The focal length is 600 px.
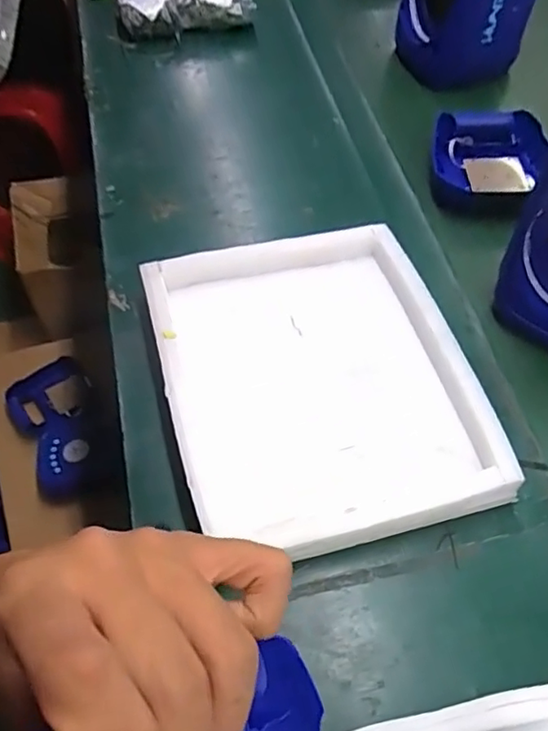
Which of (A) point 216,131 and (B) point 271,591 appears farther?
(A) point 216,131

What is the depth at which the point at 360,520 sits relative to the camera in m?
0.488

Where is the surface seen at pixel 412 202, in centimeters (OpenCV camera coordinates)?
(16.8, -18.9, 75.4)

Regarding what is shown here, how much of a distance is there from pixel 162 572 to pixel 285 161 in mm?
760

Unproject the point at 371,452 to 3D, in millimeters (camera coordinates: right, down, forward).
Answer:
(93, 85, 559)

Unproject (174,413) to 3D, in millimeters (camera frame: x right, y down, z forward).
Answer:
(-88, 47, 553)

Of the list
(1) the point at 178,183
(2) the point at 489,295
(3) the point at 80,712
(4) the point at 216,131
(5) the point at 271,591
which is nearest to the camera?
(3) the point at 80,712

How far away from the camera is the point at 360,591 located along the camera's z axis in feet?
1.609

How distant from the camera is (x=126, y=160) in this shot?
34.12 inches

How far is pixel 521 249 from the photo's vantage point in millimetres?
644

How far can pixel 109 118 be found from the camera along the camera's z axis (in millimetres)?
935

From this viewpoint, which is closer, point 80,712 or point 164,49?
point 80,712

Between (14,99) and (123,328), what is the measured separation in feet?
3.704

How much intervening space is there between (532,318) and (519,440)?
160 millimetres

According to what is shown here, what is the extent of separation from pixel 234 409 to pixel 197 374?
58mm

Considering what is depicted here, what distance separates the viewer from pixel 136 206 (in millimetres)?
801

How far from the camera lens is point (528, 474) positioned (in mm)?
563

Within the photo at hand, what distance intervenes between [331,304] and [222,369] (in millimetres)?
156

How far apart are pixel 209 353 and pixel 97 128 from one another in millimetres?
462

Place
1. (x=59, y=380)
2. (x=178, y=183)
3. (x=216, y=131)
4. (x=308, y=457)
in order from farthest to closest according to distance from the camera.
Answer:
(x=59, y=380) → (x=216, y=131) → (x=178, y=183) → (x=308, y=457)

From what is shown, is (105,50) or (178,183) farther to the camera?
(105,50)

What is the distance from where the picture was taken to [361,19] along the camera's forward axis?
1.218 m

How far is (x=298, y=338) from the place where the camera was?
650 mm
